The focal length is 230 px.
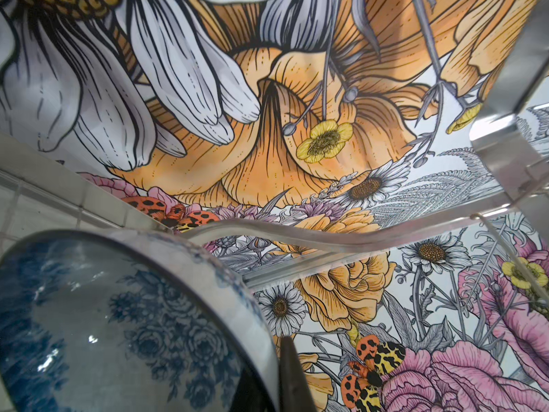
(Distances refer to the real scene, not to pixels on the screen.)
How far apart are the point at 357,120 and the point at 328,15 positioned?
0.351ft

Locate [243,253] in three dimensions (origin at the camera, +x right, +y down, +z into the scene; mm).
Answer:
(-66, 95, 481)

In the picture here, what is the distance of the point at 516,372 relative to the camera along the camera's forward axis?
0.39 m

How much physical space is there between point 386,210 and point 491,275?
247 mm

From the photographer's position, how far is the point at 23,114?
177 mm

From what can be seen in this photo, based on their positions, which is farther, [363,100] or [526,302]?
[526,302]

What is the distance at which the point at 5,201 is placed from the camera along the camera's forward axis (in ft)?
0.45

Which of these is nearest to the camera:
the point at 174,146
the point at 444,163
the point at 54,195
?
the point at 54,195

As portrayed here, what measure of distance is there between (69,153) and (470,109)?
1.420 ft

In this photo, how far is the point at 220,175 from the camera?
0.28 m

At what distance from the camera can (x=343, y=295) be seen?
20.79 inches

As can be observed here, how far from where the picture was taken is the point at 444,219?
6.34 inches

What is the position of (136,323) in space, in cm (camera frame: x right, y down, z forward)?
(-7.2, 5.8, 11.6)

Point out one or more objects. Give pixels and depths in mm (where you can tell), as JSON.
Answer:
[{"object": "wavy wire", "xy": [305, 235]}, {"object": "blue-white bowl", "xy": [120, 321], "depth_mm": 114}]

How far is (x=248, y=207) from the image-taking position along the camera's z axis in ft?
1.14

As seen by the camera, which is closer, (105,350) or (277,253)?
(105,350)

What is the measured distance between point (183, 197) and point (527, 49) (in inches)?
12.22

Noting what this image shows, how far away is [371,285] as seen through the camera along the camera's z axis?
51.9 cm
